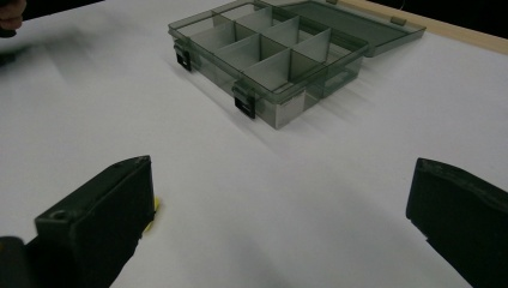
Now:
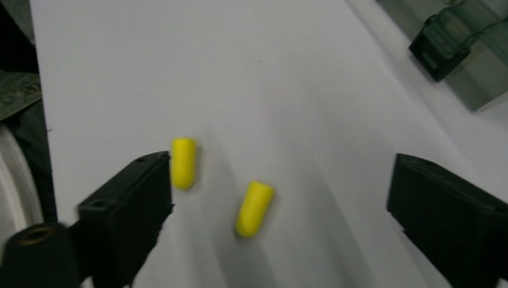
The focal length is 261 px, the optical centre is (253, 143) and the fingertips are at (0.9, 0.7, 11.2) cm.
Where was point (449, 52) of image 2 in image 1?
[246, 100]
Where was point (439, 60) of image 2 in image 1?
[246, 106]
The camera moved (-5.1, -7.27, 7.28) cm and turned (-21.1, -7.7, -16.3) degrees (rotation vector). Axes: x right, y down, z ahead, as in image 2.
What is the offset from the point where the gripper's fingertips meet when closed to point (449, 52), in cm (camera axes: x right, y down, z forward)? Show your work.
Same point in image 1: (246, 100)
Lens distortion: small
With the camera's turn undone = (246, 100) rotated by (21.1, 7.7, 16.3) degrees = (312, -5)
Disparity in x = 312 − 449 = -137 px
Pixels from centre = 312 − 253 = 59 px
Depth = (focal length × move right − pixels from centre × move ahead) ÷ disparity = (261 × (-5.1) − 59 × 7.28) ÷ (-137) = (-1331.1 − 429.52) ÷ (-137) = -1760.62 ÷ (-137) = 12.9 cm
Right of the camera = (x − centre x) × depth ÷ focal length = (449 − 253) × 12.9 ÷ 261 = 9.7 cm
Down from the camera = (y − centre y) × depth ÷ focal length = (52 − 143) × 12.9 ÷ 261 = -4.5 cm
From the fingertips = (right, down, depth) − fingertips = (9.7, -4.5, 12.9) − (0.9, 0.7, 11.2) = (8.8, -5.2, 1.7) cm
Between the fingers? no
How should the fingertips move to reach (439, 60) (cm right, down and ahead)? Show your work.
Same point in image 1: (246, 106)
Lens distortion: small
With the camera's turn undone = (246, 106) rotated by (21.1, 7.7, 16.3) degrees = (310, 3)
Disparity in x = 310 − 439 = -129 px
Pixels from centre = 310 − 253 = 57 px
Depth = (focal length × move right − pixels from centre × move ahead) ÷ disparity = (261 × (-5.1) − 57 × 7.28) ÷ (-129) = (-1331.1 − 414.96) ÷ (-129) = -1746.06 ÷ (-129) = 13.5 cm
Right of the camera = (x − centre x) × depth ÷ focal length = (439 − 253) × 13.5 ÷ 261 = 9.6 cm
Down from the camera = (y − centre y) × depth ÷ focal length = (60 − 143) × 13.5 ÷ 261 = -4.3 cm
From the fingertips = (right, down, depth) − fingertips = (9.6, -4.3, 13.5) − (0.9, 0.7, 11.2) = (8.7, -5.0, 2.3) cm
Between the fingers? no
